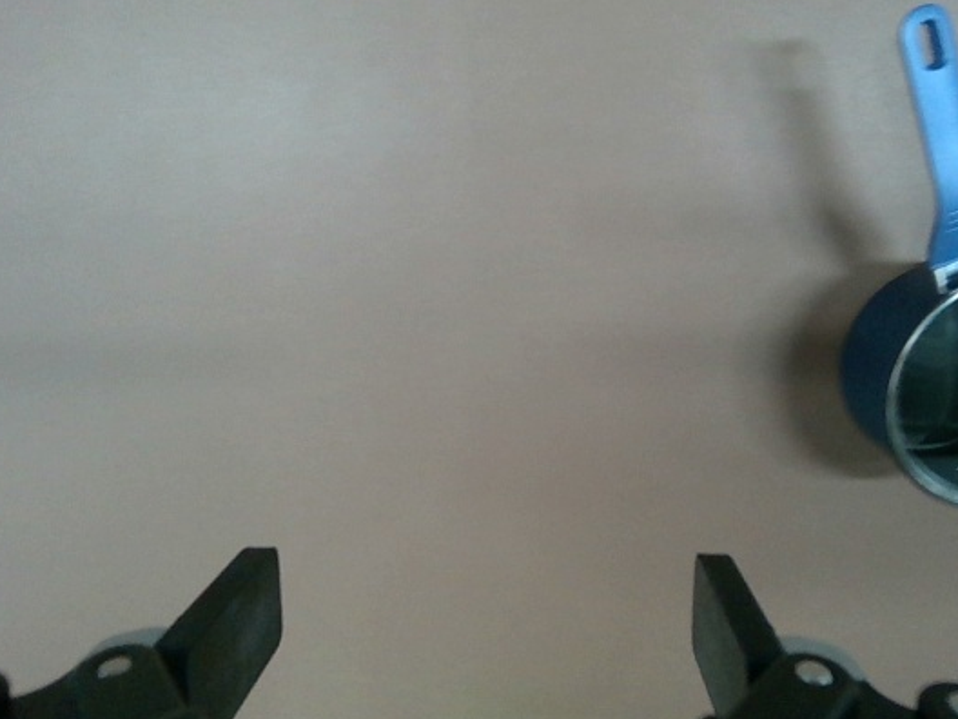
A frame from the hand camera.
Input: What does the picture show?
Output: A robot gripper's two dark fingers are open above a plain surface, with a dark blue pot with a light blue handle at the right edge.
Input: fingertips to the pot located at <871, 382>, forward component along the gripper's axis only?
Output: 13.0 in
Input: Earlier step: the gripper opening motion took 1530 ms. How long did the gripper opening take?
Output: 1530 ms
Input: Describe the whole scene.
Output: A mostly empty beige-grey surface fills the view, with two black gripper fingers at the bottom left and bottom right. On the right, a dark blue pot with a light blue handle is partly cut off by the edge of the photo. It casts a soft shadow to its left.
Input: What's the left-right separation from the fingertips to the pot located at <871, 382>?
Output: 9.8 in to the right
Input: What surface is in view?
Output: A plain beige-grey tabletop
